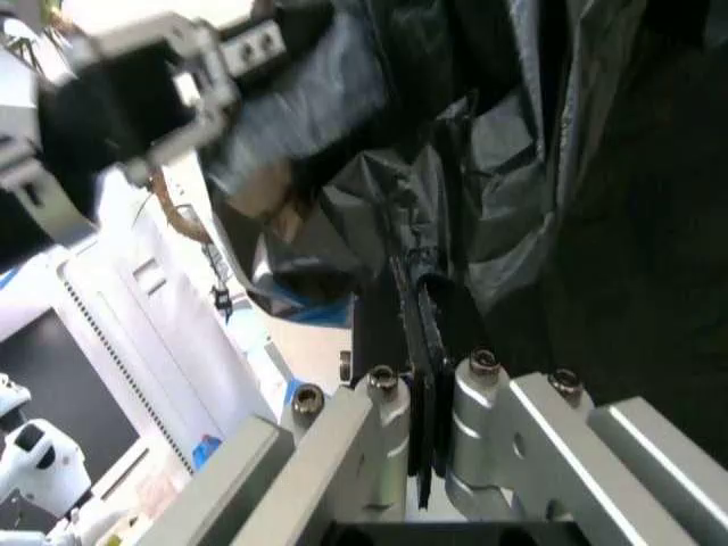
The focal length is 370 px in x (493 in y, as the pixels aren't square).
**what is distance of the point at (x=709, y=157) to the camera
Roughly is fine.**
21 centimeters

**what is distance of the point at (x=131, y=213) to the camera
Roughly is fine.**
114 centimeters

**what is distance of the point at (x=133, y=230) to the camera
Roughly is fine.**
114 centimeters

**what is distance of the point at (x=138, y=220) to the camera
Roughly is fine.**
115 centimeters

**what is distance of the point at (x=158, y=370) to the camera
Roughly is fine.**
110 centimeters

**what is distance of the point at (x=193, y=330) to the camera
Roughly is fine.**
118 centimeters

